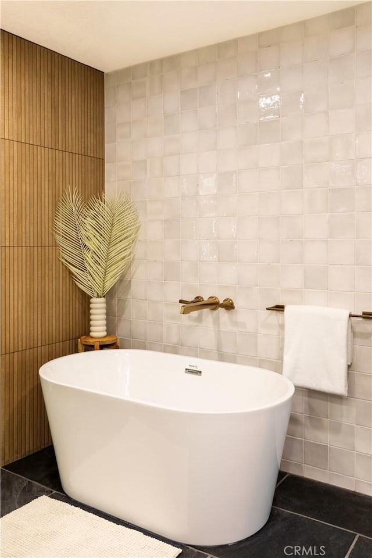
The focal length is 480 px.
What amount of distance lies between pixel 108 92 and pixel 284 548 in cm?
305

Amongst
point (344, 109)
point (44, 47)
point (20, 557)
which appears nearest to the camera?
point (20, 557)

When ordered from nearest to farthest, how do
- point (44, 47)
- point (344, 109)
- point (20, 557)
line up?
point (20, 557), point (344, 109), point (44, 47)

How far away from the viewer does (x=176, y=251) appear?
3.24m

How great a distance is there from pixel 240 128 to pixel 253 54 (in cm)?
43

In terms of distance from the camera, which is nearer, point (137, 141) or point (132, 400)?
point (132, 400)

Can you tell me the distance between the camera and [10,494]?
258 cm

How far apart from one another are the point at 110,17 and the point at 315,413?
8.08 ft

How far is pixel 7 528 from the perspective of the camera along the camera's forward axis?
226 cm

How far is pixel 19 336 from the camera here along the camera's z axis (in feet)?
9.79

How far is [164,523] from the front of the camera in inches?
87.2

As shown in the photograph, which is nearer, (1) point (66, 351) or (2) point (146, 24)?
(2) point (146, 24)

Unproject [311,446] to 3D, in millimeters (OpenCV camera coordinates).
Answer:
(712, 950, 2756)

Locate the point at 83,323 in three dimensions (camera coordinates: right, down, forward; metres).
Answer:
(-0.73, 0.32, 3.46)

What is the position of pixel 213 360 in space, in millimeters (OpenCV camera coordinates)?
(167, 493, 2924)

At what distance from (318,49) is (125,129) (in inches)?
55.7

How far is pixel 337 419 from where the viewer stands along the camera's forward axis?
2.66m

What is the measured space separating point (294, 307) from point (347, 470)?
933 mm

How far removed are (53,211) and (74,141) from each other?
1.73ft

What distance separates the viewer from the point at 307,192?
271cm

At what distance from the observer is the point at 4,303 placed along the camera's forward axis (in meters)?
2.88

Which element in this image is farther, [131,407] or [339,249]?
[339,249]

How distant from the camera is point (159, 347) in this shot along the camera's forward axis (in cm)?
334
